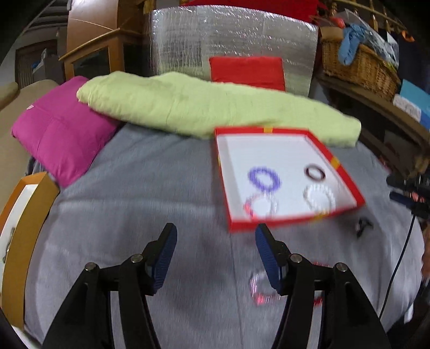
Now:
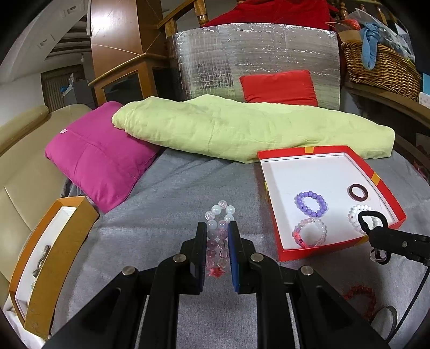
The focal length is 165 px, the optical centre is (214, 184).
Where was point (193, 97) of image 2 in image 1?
[160, 74]
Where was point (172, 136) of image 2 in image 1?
[132, 110]
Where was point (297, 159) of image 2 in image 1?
[254, 137]
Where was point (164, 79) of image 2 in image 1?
[133, 55]
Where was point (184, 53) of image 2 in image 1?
[158, 30]
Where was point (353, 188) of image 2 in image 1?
[310, 169]
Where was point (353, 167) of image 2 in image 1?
[311, 149]
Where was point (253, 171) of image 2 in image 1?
[209, 147]
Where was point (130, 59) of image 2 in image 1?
[103, 34]
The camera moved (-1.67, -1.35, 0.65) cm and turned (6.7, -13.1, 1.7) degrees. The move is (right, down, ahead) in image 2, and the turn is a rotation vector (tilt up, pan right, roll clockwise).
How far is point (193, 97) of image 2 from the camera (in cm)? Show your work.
In image 1: (160, 74)
Lens distortion: too large to triangulate
Depth: about 90.9 cm
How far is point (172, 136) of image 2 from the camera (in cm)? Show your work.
In image 1: (132, 110)
Lens distortion: too large to triangulate
Depth: about 37.9 cm
